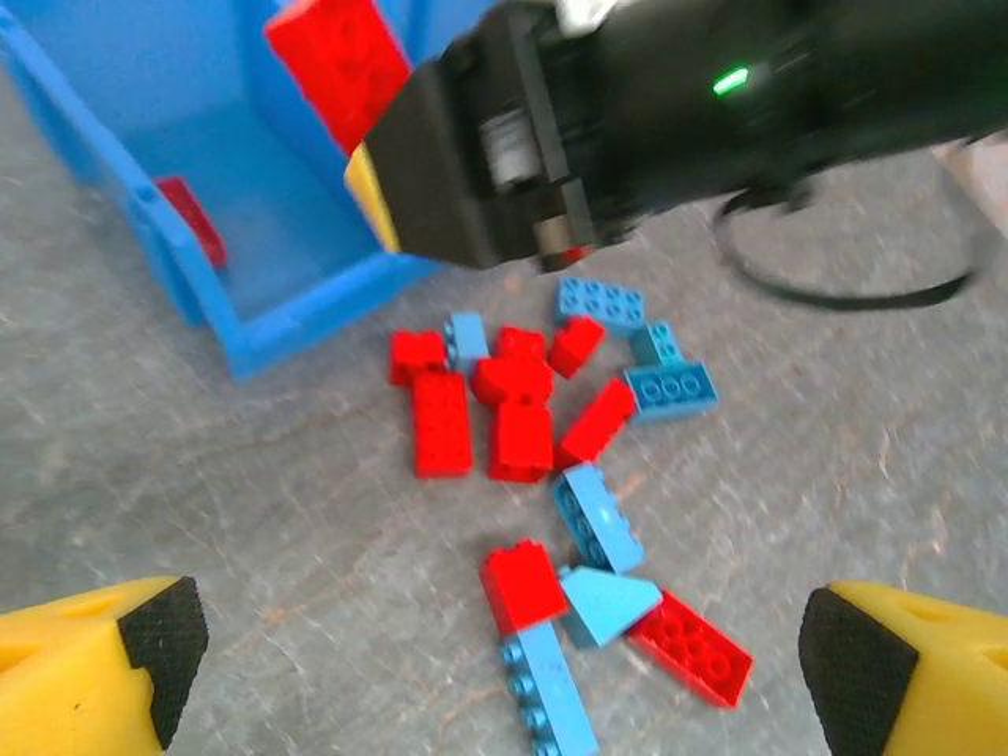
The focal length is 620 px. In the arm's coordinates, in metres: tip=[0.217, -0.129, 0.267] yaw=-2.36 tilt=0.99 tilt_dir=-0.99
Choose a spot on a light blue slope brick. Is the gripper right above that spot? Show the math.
Light blue slope brick: at (541, 681)
Spot straight below the gripper: (368, 688)
Offset right in the image ≈ 0.081 m
Offset up in the image ≈ 0.002 m
Image right, in the arm's axes = (cos(yaw), sin(yaw)) = (cos(-2.36), sin(-2.36)) = (-0.710, -0.704)
Image up, in the arm's axes = (-sin(yaw), cos(yaw)) = (0.704, -0.710)
Move = offset right · image right + offset up · image up = 0.081 · (-0.710, -0.704) + 0.002 · (0.704, -0.710) = (-0.056, -0.058) m
New position = tip + move = (0.217, -0.129) + (-0.056, -0.058) = (0.161, -0.187) m
Distance to move = √((-0.056)² + (-0.058)²) = 0.081 m
Lined up (within 0.02 m)? 0.081 ≥ 0.02, so no
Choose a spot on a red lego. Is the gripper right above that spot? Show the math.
Red lego: at (673, 633)
Spot straight below the gripper: (368, 688)
Offset right in the image ≈ 0.165 m
Offset up in the image ≈ 0.028 m
Image right, in the arm's axes = (cos(yaw), sin(yaw)) = (cos(-2.36), sin(-2.36)) = (-0.710, -0.704)
Image up, in the arm's axes = (-sin(yaw), cos(yaw)) = (0.704, -0.710)
Move = offset right · image right + offset up · image up = 0.165 · (-0.710, -0.704) + 0.028 · (0.704, -0.710) = (-0.097, -0.136) m
New position = tip + move = (0.217, -0.129) + (-0.097, -0.136) = (0.120, -0.265) m
Distance to move = √((-0.097)² + (-0.136)²) = 0.167 m
Lined up (within 0.02 m)? 0.167 ≥ 0.02, so no
